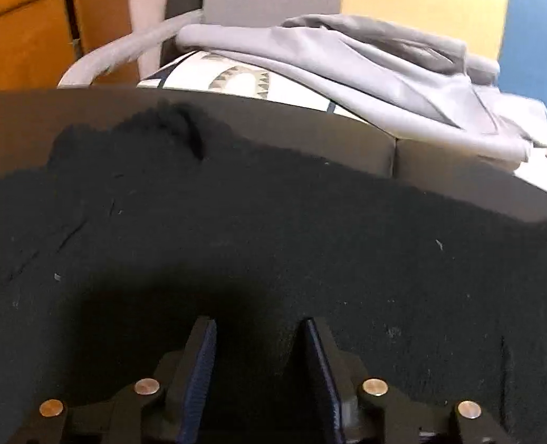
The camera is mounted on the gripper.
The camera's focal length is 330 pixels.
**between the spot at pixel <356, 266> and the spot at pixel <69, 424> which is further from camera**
the spot at pixel <356, 266>

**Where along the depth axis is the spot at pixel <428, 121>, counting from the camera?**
18.3 inches

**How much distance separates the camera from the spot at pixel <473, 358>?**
4.5 inches

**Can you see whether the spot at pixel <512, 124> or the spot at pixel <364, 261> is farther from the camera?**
the spot at pixel <512, 124>

